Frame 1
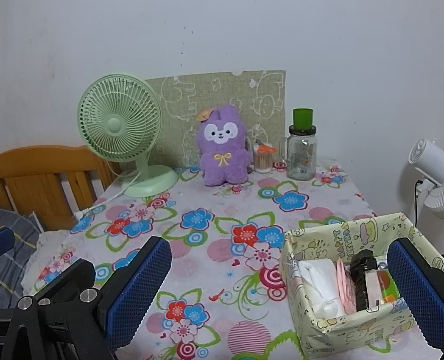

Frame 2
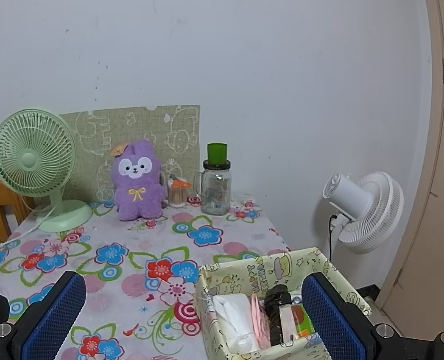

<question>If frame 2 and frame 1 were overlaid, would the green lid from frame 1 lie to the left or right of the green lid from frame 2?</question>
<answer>Right</answer>
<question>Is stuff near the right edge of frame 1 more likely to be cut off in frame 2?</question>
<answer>No</answer>
